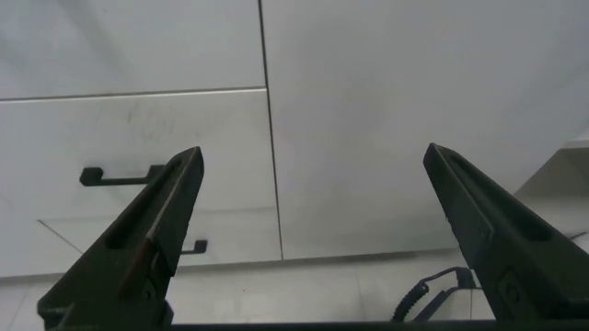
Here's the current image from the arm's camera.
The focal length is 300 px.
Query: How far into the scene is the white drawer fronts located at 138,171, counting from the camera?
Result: 37.0cm
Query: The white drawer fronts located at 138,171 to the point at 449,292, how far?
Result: 66.9cm
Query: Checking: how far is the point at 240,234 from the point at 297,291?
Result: 24.1cm
